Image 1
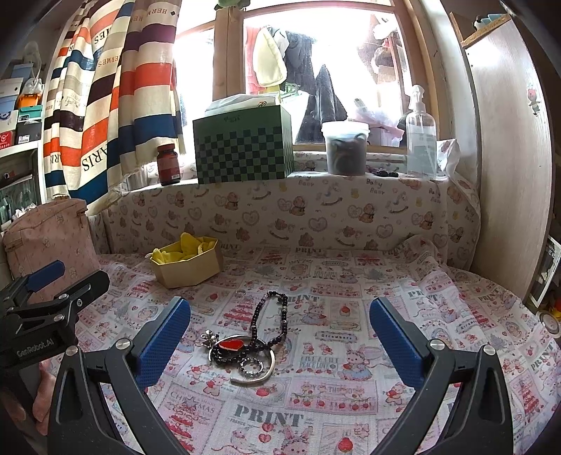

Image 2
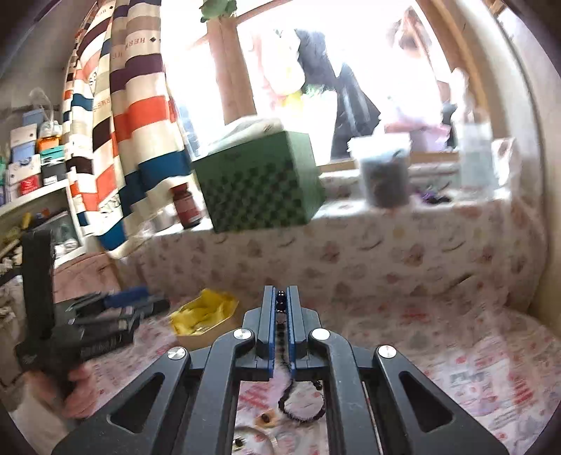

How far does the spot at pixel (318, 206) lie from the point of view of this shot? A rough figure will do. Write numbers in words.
three hundred forty-eight millimetres
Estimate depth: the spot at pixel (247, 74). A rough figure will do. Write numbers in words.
four hundred nineteen millimetres
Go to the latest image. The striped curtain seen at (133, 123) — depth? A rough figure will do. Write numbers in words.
three hundred thirty-eight millimetres
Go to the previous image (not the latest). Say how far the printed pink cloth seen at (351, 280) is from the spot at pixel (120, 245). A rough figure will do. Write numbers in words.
six hundred thirty-four millimetres
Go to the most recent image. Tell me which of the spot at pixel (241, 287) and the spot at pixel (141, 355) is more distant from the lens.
the spot at pixel (241, 287)
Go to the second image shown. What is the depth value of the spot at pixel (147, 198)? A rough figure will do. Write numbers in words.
four hundred thirteen millimetres
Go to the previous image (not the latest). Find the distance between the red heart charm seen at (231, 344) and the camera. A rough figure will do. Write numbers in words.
one hundred ninety-three millimetres
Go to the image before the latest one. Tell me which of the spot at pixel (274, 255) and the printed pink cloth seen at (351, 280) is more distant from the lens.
the spot at pixel (274, 255)
